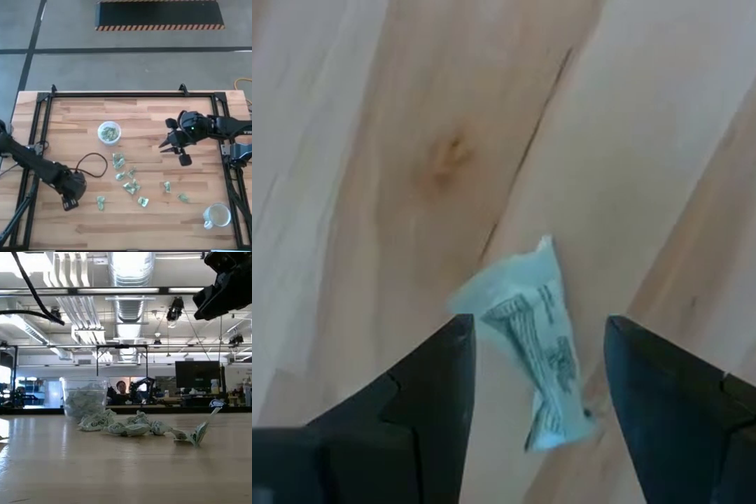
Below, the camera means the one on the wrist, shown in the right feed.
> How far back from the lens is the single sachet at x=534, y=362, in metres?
About 0.129 metres.
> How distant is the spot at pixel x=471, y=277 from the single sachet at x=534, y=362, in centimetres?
Just about 3.1 centimetres.
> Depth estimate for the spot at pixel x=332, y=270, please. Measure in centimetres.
Approximately 11.5 centimetres.
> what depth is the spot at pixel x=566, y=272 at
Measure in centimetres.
12.6 centimetres.
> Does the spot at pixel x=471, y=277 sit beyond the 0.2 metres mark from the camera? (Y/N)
N.
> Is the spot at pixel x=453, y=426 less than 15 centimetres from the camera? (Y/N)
Y.
